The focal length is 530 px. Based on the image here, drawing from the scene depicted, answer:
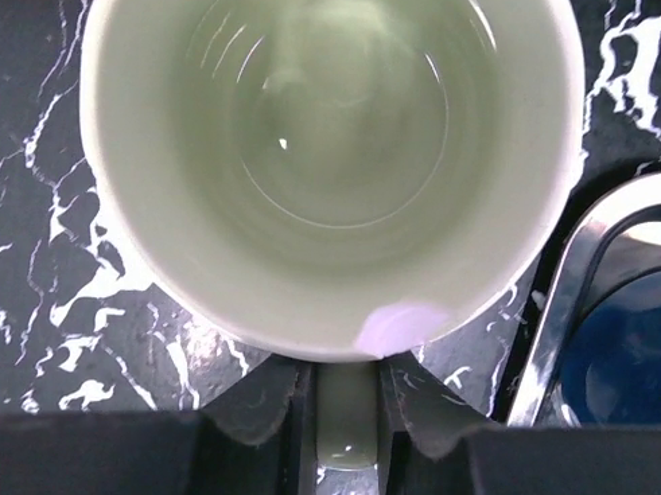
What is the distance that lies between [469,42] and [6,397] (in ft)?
0.706

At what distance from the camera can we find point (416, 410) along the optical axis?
0.268 feet

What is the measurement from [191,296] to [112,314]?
0.373ft

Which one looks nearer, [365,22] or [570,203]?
[365,22]

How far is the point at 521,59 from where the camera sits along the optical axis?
3.75 inches

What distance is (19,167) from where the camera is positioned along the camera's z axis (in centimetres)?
18.6

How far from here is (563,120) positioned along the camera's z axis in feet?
0.296

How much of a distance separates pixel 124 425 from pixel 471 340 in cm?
18.0

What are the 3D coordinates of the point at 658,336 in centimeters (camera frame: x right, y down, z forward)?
(10.6, 2.9, 16.2)

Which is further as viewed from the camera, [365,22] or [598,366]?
[598,366]

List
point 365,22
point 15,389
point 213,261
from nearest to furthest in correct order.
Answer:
1. point 213,261
2. point 365,22
3. point 15,389

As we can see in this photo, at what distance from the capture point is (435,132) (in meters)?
0.138

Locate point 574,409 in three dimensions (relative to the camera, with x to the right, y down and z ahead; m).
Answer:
(0.092, 0.061, 0.190)

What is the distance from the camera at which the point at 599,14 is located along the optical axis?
0.542 ft

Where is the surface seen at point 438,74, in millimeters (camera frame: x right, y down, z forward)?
(27, -44, 132)

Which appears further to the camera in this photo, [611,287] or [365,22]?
[611,287]

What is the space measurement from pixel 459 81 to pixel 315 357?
0.070 meters

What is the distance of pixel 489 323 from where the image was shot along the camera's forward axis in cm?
19.7

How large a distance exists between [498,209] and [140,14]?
0.075 m

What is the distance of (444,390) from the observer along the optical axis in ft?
0.302

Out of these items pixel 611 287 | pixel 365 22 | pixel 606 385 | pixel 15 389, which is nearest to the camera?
pixel 365 22

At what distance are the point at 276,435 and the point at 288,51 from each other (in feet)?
0.348

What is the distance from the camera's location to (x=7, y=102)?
0.180m
